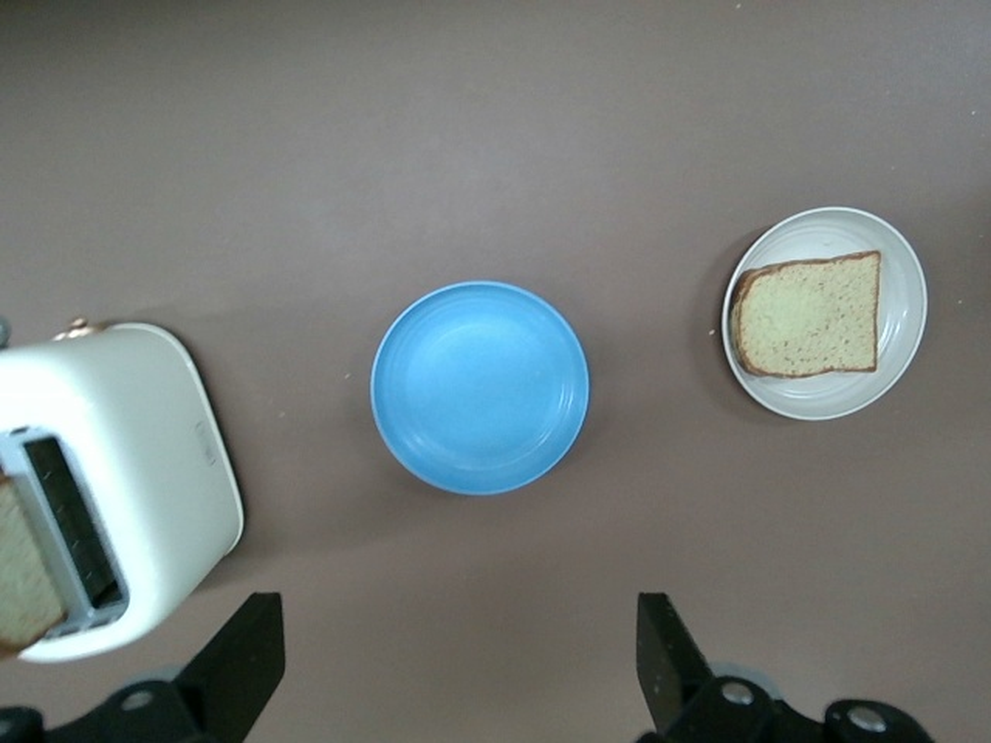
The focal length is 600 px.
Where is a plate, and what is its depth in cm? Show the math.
Position in the image: (830, 231)
Edge pixels: (747, 390), (902, 235)
Span in the image = sqrt((902 - 747)**2 + (390 - 235)**2) = 219 px
Physical span ~ 20.0 cm
Depth = focal length * physical span / span in the image = 600 * 20.0 / 219 = 54.8 cm
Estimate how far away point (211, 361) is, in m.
0.552
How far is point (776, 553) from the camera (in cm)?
62.0
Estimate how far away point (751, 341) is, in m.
0.558
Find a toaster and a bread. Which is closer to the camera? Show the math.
Toaster: at (112, 445), depth ~ 40.8 cm
Bread: at (802, 321), depth ~ 56.5 cm
Compare the depths: 40.8 < 56.5
Closer to the camera: toaster
